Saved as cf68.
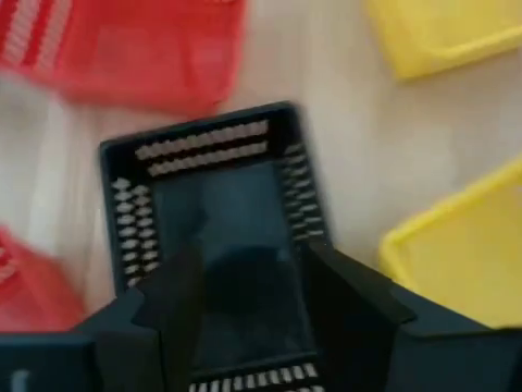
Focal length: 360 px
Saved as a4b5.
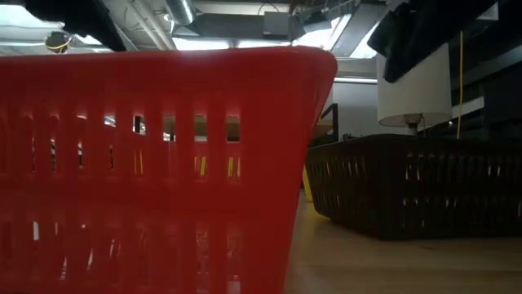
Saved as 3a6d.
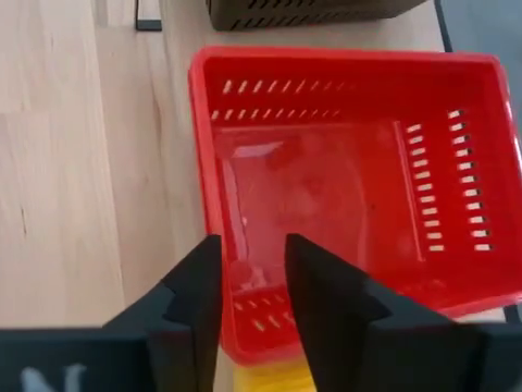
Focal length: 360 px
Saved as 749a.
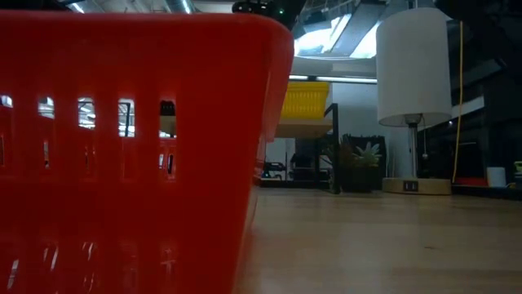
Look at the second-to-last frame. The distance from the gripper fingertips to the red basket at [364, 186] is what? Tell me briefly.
177 millimeters in a straight line.
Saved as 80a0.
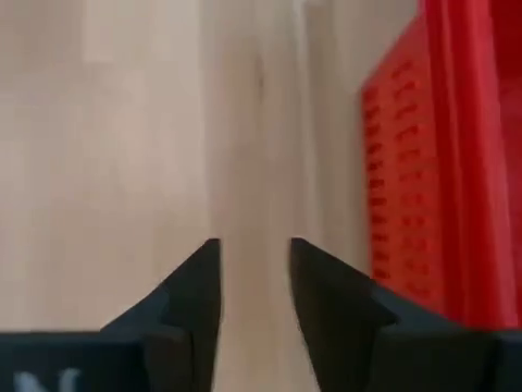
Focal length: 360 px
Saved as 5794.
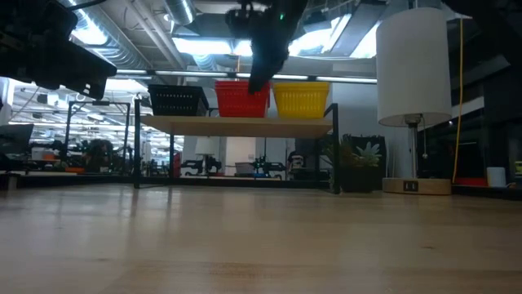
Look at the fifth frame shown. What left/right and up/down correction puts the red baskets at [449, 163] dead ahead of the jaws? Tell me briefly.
Move the gripper 74 millimeters to the right and 21 millimeters up.
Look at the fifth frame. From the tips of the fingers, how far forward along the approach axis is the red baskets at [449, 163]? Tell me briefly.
31 millimeters or so.
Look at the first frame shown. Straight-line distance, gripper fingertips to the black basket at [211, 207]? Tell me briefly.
roughly 123 millimeters
